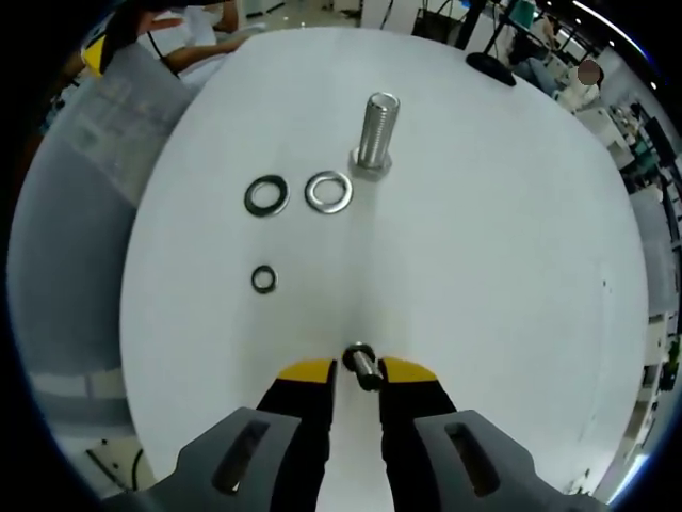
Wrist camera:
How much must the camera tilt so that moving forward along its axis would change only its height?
15 degrees
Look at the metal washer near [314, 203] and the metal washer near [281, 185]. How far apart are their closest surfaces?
12 millimeters
